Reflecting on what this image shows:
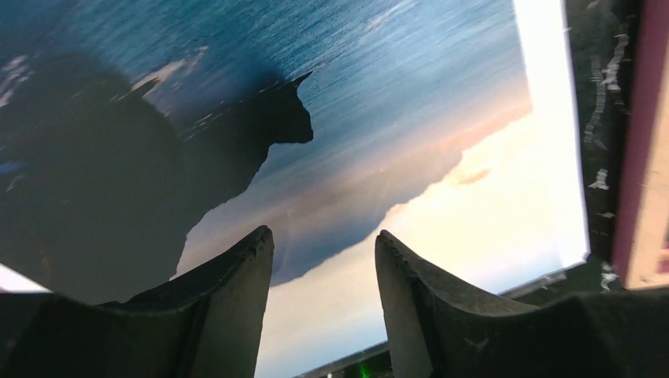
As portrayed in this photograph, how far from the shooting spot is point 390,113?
149 millimetres

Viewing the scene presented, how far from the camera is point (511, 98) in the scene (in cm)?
15.1

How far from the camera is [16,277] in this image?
0.593 feet

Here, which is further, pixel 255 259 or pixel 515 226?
pixel 515 226

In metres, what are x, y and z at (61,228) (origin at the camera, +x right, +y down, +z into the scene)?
(-0.130, 0.018, 0.164)

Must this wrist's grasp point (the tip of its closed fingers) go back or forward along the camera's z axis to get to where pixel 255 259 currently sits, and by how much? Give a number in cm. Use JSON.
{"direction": "back", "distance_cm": 3.8}

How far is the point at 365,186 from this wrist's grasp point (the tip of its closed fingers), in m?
0.036

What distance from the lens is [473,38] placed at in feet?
0.438

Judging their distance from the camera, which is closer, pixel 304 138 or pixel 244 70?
pixel 244 70

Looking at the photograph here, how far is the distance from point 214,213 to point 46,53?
89mm

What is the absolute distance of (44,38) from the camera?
0.116m

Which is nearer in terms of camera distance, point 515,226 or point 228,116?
point 228,116

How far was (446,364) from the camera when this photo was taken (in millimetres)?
61

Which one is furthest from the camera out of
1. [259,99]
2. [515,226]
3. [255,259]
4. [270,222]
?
[515,226]

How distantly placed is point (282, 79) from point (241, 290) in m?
0.082

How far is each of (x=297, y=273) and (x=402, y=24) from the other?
14.3 cm

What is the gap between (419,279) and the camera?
88 mm

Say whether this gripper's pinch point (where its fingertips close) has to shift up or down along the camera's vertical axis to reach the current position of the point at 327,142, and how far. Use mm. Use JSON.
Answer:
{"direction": "up", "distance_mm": 40}

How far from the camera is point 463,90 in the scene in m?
0.146

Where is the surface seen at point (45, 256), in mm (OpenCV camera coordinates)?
(-146, 33, 174)

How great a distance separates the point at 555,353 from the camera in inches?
1.46

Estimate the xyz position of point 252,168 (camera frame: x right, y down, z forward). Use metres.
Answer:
(-0.034, -0.011, 0.156)

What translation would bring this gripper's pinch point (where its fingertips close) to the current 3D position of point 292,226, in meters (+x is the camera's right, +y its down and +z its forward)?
(-0.017, 0.000, 0.031)

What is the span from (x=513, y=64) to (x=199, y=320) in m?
0.150

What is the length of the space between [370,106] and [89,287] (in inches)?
7.22

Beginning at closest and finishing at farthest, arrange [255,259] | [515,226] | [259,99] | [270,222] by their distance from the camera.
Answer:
[255,259] → [259,99] → [270,222] → [515,226]
